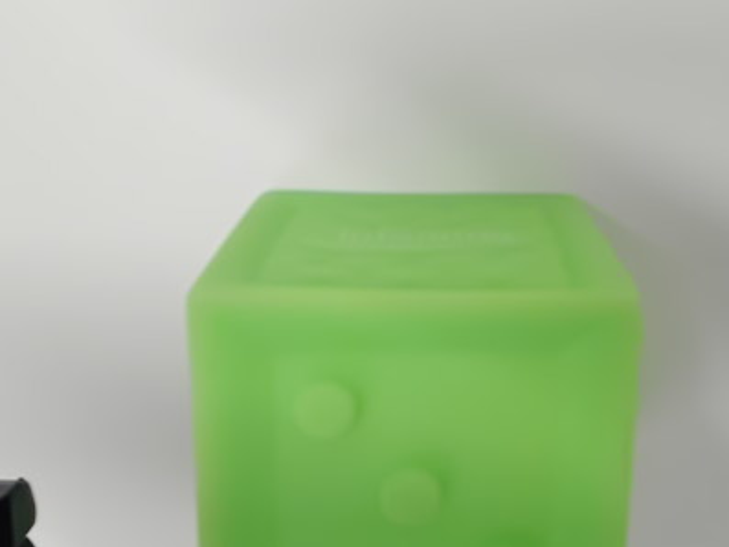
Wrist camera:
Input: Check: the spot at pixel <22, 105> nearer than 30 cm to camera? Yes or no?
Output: yes
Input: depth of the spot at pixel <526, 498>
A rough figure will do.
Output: 11 cm
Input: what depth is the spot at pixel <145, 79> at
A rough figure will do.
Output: 15 cm
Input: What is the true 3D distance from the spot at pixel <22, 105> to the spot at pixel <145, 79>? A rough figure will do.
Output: 2 cm
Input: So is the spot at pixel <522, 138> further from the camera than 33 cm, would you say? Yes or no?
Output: no
